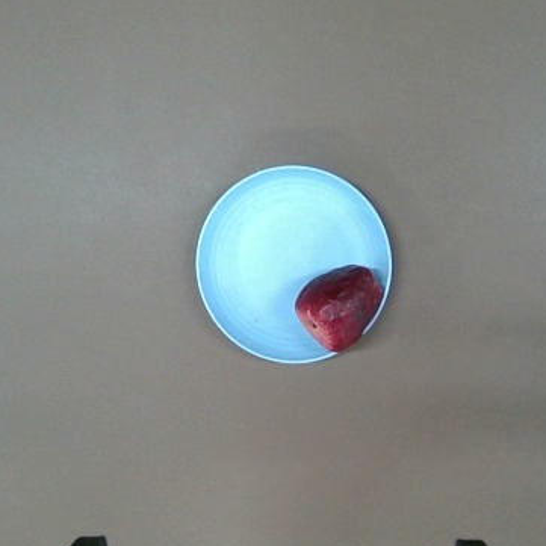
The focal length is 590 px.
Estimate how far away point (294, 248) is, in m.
0.606
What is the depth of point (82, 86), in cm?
58.9
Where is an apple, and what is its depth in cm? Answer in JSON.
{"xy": [339, 304], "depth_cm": 55.8}
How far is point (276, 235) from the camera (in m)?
0.605
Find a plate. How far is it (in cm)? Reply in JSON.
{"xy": [269, 256], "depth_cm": 60.9}
